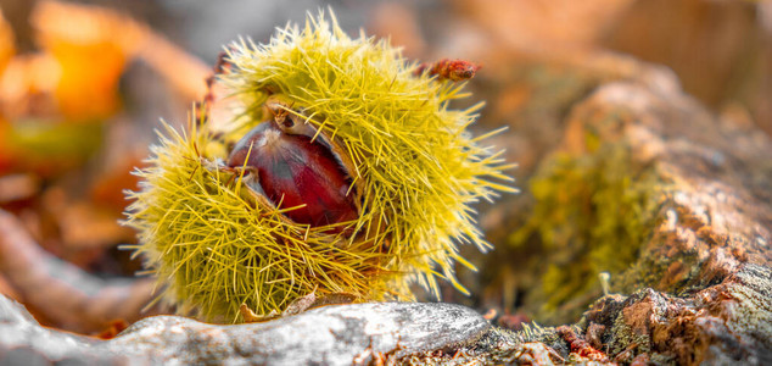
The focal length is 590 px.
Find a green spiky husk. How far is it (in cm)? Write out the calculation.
Pixel: (386, 177)
Opposite edges: (138, 247), (474, 118)
Size in the image = sqrt((474 - 138)**2 + (247 - 118)**2) = 360 px
True size ~ 6.8 cm
Depth = focal length * true size / size in the image = 590 * 6.8 / 360 = 11.1 cm
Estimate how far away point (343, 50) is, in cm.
11.1
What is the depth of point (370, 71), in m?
0.11
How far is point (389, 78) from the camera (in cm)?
11.1
